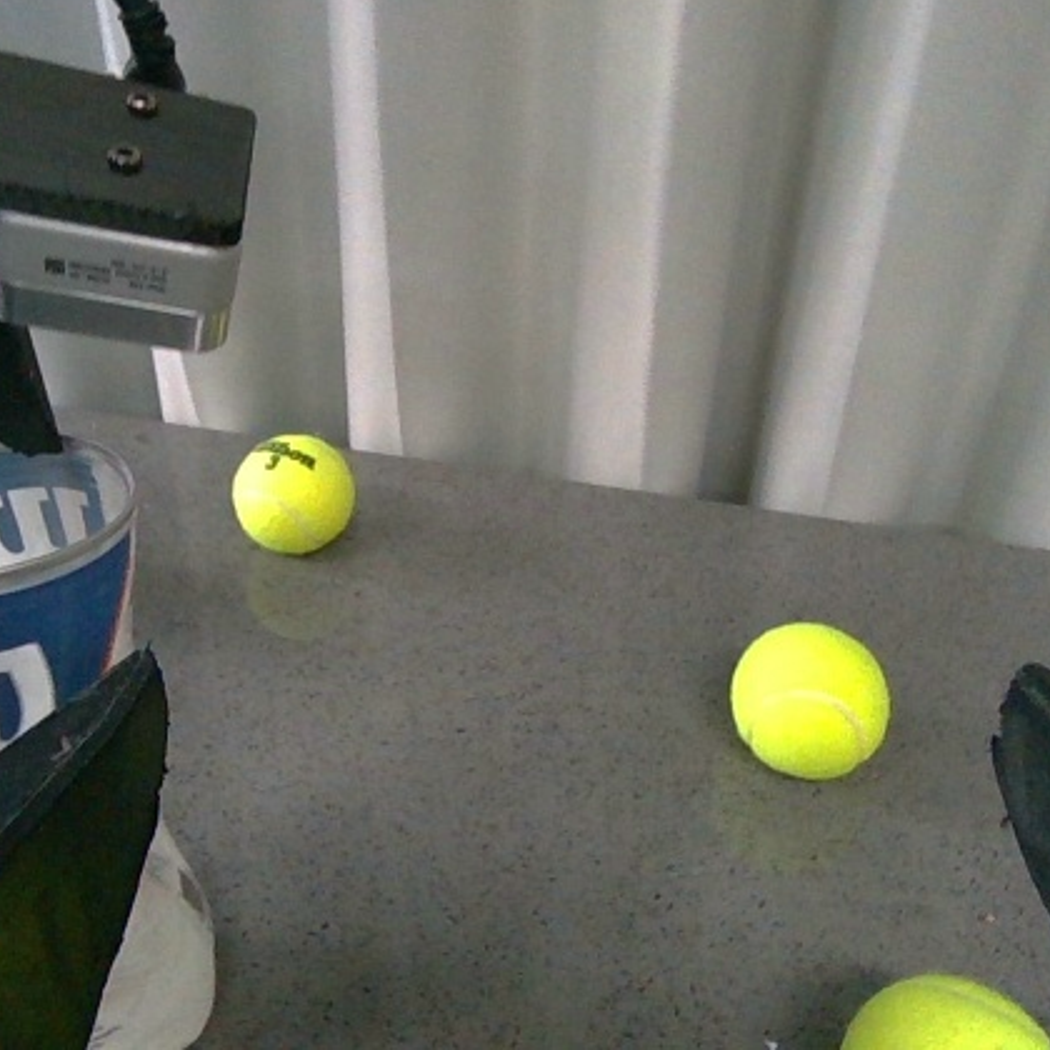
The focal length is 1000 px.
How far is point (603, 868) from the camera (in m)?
0.408
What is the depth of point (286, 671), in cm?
50.6
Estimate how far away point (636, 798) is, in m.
0.440
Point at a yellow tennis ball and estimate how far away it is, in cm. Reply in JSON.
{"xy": [808, 686], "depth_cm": 42.2}
